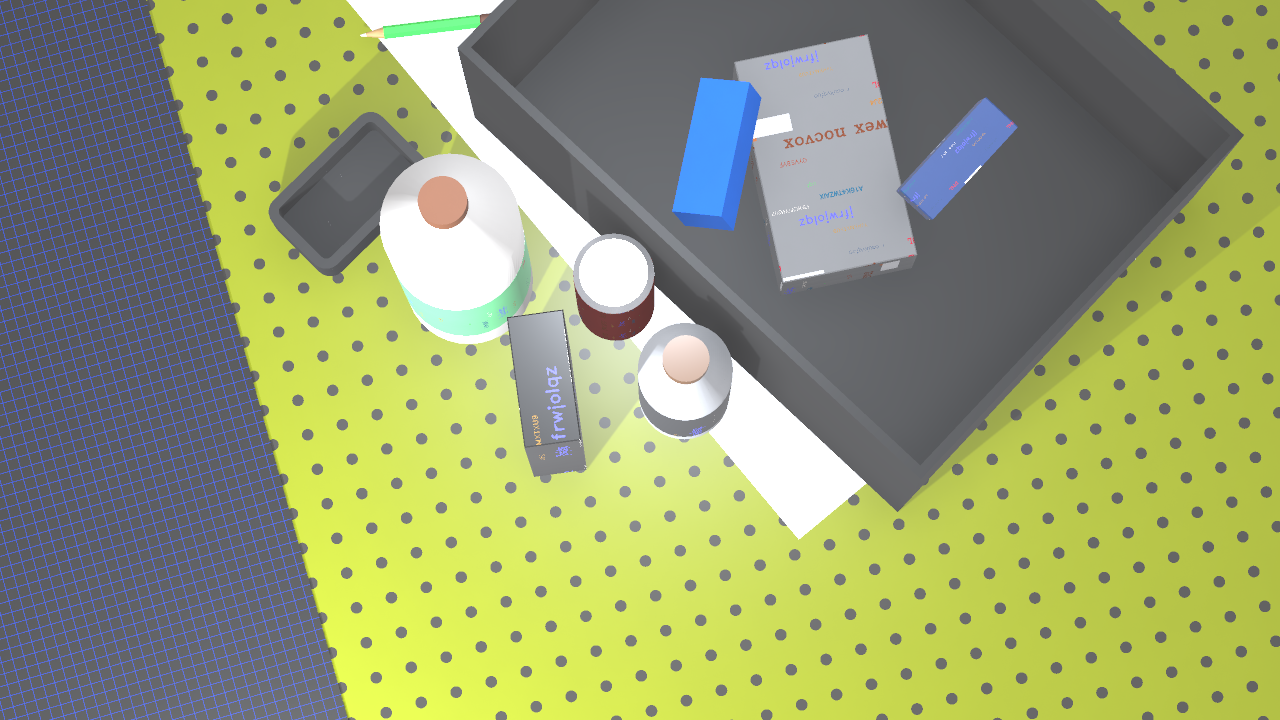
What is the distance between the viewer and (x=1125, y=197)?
248.7 centimetres

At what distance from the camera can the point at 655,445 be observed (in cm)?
246.9

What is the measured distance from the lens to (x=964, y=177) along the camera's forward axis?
7.743 feet

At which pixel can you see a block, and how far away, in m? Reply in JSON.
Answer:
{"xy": [717, 154], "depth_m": 2.404}

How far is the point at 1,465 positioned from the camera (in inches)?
124.42

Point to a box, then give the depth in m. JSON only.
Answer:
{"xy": [546, 393], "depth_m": 2.292}

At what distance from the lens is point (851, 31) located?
2.504 metres

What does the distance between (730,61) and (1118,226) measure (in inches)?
11.47

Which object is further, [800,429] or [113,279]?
[113,279]

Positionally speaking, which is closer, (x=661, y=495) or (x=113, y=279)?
(x=661, y=495)

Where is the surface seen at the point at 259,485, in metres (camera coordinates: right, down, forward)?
(-0.333, 0.110, 3.157)

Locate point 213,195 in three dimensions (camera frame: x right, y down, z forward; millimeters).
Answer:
(-295, -114, 2494)

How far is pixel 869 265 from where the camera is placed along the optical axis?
2.427 m

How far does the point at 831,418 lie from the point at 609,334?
0.191 meters

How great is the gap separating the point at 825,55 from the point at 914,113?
0.090 m

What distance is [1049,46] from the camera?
243.3 centimetres

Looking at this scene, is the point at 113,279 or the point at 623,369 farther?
the point at 113,279

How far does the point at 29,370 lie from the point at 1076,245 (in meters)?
1.088

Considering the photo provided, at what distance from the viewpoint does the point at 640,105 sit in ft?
8.193
